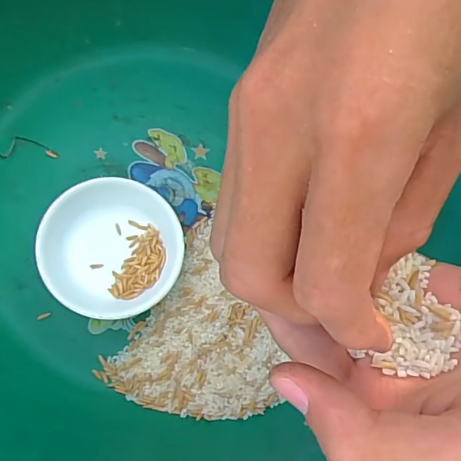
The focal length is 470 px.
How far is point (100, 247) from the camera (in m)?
0.272
